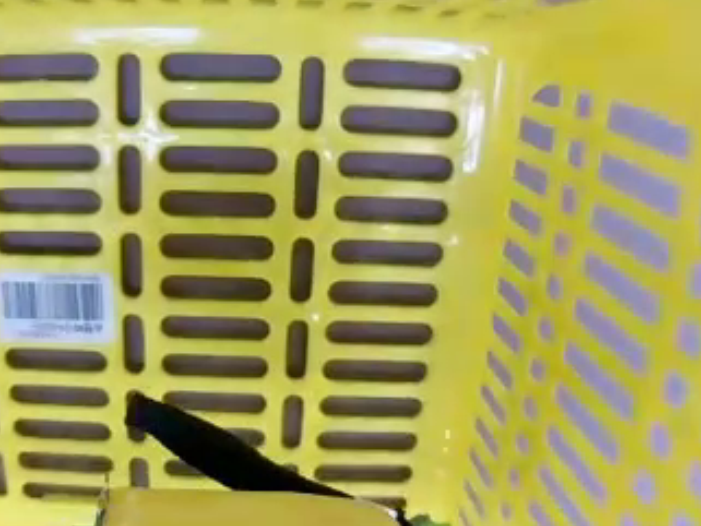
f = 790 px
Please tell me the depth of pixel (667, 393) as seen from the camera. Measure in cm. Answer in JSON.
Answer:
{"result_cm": 16}
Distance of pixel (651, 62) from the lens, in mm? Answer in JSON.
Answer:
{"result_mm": 158}
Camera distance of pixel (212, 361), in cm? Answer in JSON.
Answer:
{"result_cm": 25}
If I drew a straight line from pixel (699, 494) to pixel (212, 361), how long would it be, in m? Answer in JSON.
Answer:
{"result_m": 0.16}
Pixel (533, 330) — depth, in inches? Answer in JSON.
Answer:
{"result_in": 9}
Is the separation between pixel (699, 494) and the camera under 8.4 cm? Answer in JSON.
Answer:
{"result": false}
